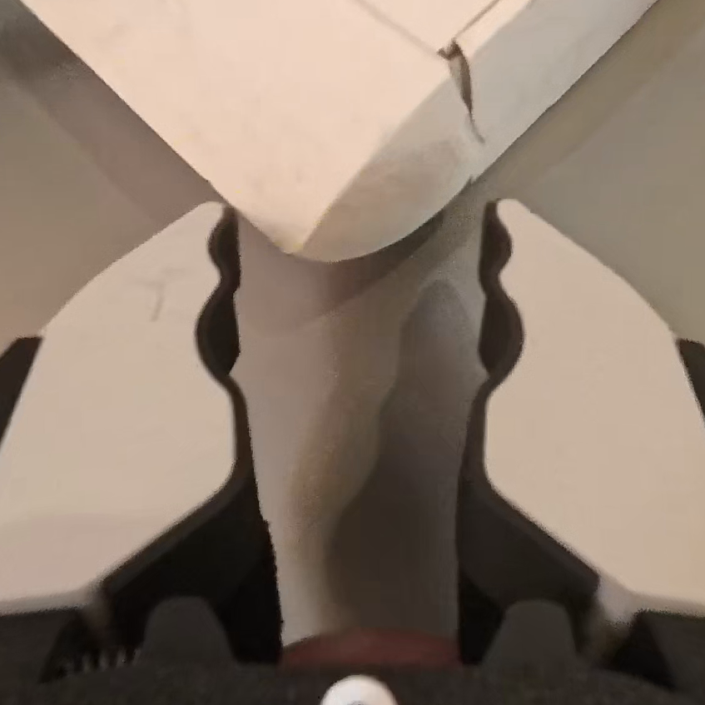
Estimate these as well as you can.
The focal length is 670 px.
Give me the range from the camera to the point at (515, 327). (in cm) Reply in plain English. In this image, the depth of the point at (515, 327) is roughly 9 cm.
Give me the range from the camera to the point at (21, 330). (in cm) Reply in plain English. In this image, the depth of the point at (21, 330) is roughly 19 cm.
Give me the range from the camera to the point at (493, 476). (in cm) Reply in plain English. In this image, the depth of the point at (493, 476) is roughly 7 cm.
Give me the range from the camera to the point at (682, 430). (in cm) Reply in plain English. In this image, the depth of the point at (682, 430) is roughly 8 cm.
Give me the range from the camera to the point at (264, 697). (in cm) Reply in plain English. In this image, the depth of the point at (264, 697) is roughly 6 cm.
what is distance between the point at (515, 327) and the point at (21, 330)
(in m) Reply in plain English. A string stretched from the point at (515, 327) to the point at (21, 330) would measure 0.15 m.
